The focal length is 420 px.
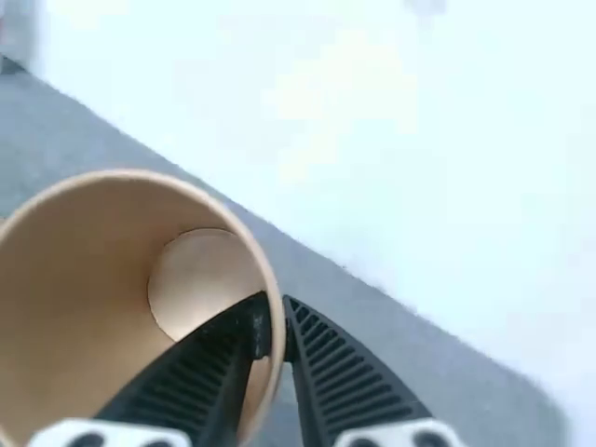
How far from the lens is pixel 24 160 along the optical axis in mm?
447
